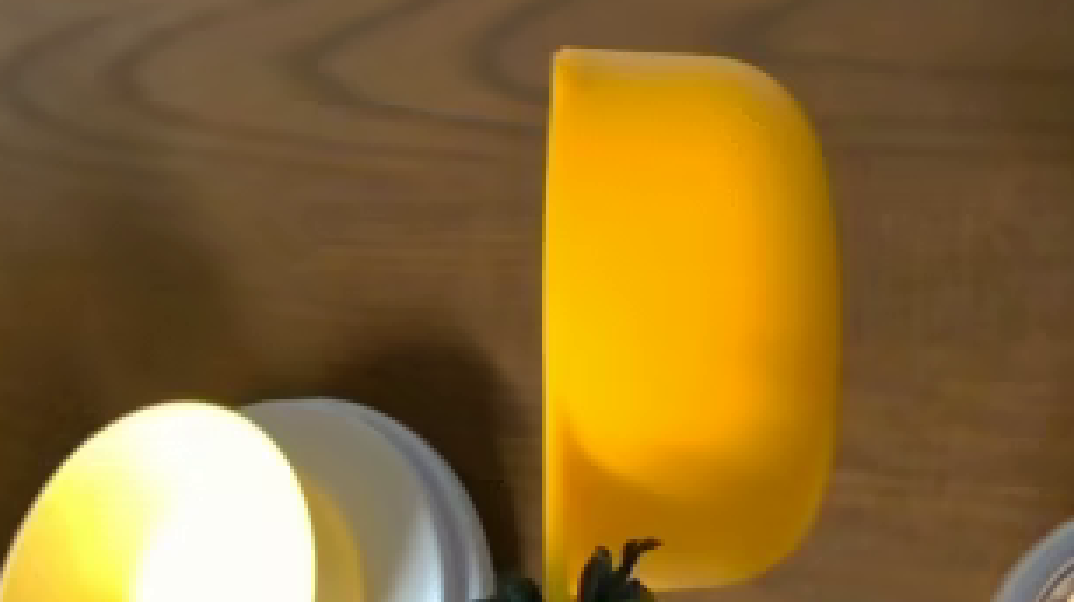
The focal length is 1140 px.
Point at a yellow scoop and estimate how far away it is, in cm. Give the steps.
Pixel: (687, 225)
Opposite edges: (690, 57), (690, 586)
Span in the image = 586 - 57 = 529 px
Real span ≈ 5.5 cm
Distance = focal length · real span / span in the image = 1140 · 5.5 / 529 = 11.9 cm
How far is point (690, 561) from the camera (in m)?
0.109
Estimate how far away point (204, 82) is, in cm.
52.7
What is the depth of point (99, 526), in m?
0.369
